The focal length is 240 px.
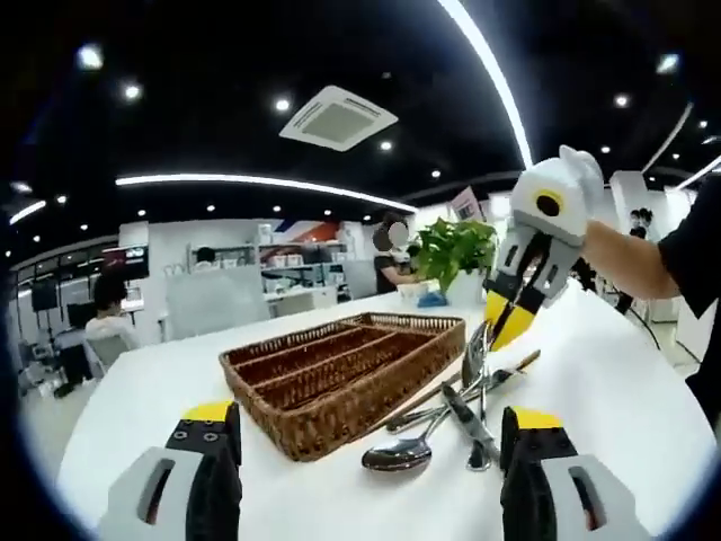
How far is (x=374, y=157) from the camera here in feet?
10.403

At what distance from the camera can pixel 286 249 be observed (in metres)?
4.530

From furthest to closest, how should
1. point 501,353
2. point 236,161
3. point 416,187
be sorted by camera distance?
1. point 416,187
2. point 236,161
3. point 501,353

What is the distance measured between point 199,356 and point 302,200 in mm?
4804

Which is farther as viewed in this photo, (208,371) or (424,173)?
(424,173)

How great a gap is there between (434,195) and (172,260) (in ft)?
17.883

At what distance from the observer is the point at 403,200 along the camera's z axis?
5.020 m

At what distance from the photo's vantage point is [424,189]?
461.6cm

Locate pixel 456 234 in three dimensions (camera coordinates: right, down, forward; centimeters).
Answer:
(27.4, -19.1, 73.2)

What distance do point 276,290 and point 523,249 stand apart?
134.36 inches

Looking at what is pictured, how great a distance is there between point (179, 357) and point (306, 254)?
12.523 ft

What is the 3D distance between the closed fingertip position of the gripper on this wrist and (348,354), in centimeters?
18.4

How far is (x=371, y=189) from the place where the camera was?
4491mm

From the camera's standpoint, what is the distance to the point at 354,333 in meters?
0.421

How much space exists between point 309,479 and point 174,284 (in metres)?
0.995

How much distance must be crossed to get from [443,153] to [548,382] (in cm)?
380.9

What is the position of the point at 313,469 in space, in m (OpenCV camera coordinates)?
(-0.047, 0.138, 0.145)

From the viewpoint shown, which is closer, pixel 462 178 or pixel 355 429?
pixel 355 429

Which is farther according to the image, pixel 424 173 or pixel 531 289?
pixel 424 173

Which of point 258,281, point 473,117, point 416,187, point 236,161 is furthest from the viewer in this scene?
point 416,187

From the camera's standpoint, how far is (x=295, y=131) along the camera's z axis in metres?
2.021

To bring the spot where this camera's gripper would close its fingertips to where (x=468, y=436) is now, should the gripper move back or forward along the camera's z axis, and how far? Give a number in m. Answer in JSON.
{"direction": "forward", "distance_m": 0.040}

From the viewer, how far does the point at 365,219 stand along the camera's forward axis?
221.14 inches

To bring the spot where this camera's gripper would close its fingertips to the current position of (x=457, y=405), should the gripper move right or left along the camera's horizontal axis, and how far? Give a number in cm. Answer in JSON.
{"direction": "right", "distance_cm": 8.7}

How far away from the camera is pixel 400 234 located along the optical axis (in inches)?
66.62

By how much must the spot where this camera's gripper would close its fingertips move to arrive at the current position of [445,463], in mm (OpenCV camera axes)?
(56, 76, 14)

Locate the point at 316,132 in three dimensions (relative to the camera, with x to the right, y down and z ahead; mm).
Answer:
(-629, -1760, 2115)
